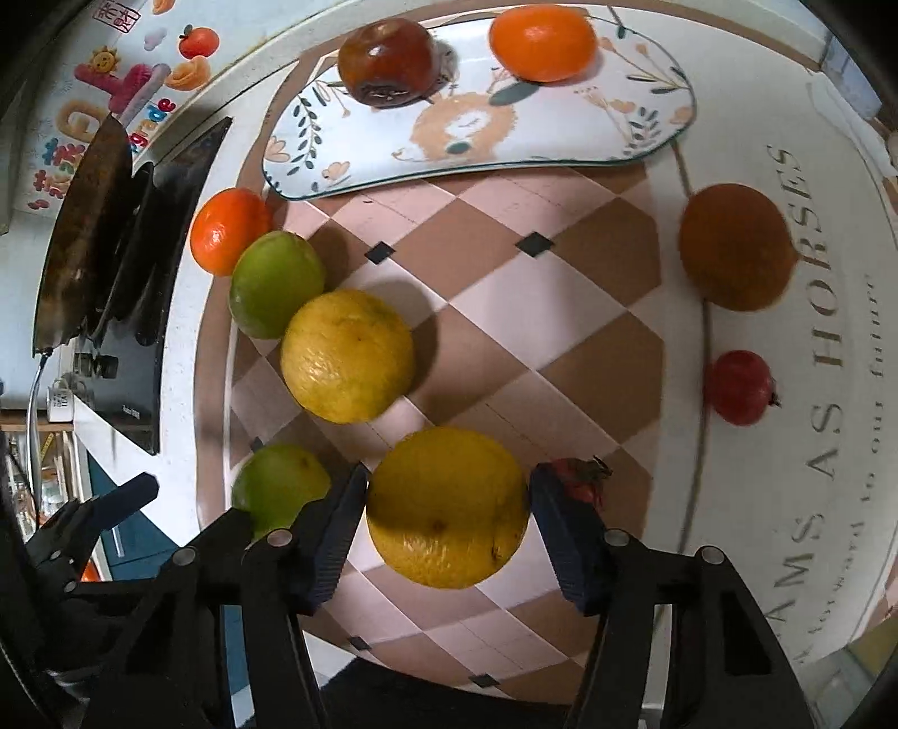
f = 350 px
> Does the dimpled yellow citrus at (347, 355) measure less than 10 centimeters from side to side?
Yes.
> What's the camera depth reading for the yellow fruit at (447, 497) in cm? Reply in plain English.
About 10.0 centimeters.
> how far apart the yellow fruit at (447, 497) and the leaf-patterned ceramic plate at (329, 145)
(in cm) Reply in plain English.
Roughly 23.6 centimeters in a straight line.
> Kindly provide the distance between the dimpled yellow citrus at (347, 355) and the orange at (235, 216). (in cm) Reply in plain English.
Looks like 14.8 centimeters.
